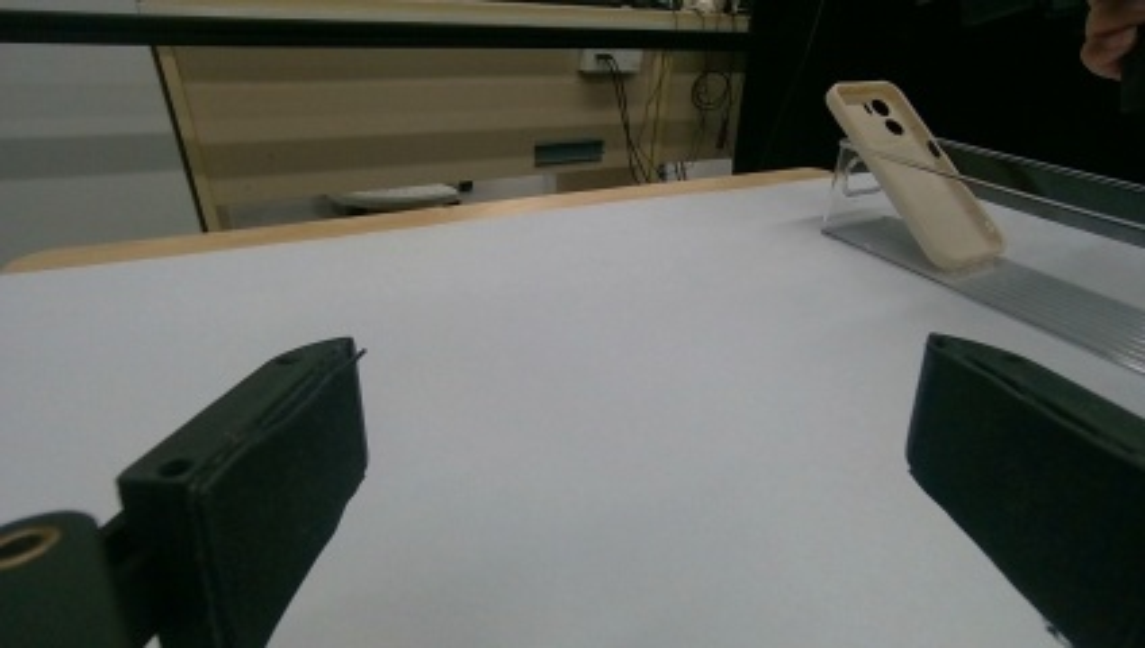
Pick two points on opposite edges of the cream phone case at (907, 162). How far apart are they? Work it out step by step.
Actual size ~ 17.2 cm
Edges: (854, 82), (976, 263)
Size in pixels = sqrt((976 - 854)**2 + (263 - 82)**2) = 218 px
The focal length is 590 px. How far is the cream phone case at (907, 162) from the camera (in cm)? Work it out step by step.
Depth = focal length * actual size / size in pixels = 590 * 17.2 / 218 = 46.6 cm
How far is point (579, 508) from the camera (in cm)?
21.1
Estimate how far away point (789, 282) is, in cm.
39.0
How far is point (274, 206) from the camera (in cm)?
152.0
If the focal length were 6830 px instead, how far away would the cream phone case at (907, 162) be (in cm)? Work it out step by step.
Depth = focal length * actual size / size in pixels = 6830 * 17.2 / 218 = 538.9 cm
